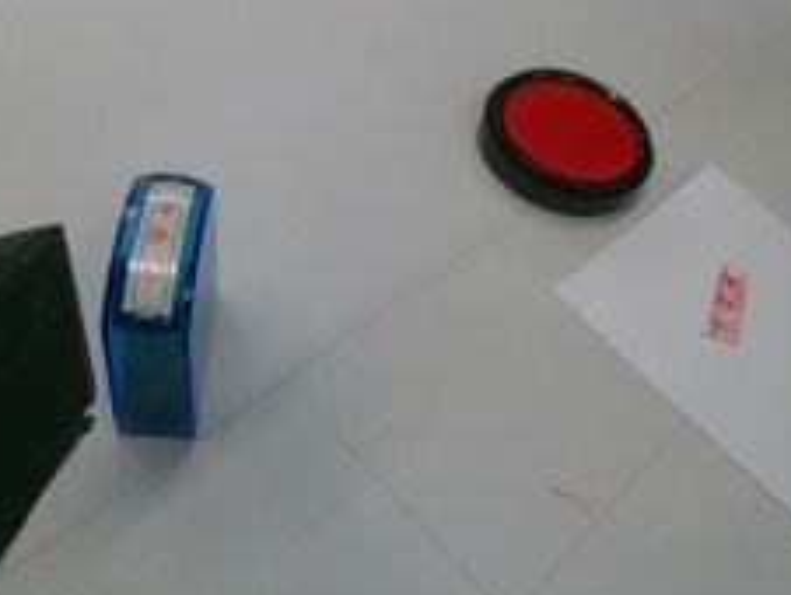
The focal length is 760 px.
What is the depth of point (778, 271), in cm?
29.4
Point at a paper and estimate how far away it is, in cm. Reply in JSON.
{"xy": [708, 295], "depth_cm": 27.8}
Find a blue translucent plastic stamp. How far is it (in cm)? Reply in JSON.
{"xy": [162, 271], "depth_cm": 17.0}
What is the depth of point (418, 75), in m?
0.312
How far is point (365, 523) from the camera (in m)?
0.206
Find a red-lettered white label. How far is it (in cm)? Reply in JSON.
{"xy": [166, 211], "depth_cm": 17.7}
